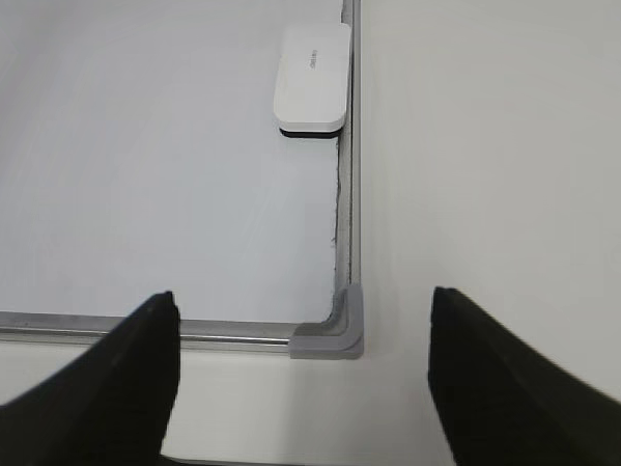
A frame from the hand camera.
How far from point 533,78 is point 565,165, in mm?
109
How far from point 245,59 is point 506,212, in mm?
293
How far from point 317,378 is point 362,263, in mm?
92
